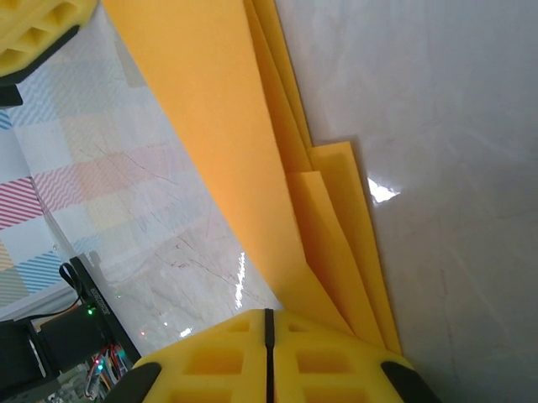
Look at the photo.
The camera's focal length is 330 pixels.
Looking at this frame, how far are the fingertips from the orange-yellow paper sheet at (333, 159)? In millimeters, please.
55 millimeters
